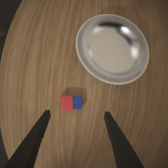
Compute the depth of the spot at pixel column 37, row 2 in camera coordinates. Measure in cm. 18.4 cm
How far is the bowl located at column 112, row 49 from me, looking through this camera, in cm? 17.0 cm
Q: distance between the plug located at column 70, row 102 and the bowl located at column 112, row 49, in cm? 12.6 cm
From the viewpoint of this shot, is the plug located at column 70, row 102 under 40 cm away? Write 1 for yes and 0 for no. 1
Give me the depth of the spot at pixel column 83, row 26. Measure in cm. 14.0 cm
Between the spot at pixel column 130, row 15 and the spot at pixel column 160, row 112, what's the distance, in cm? 24.1 cm
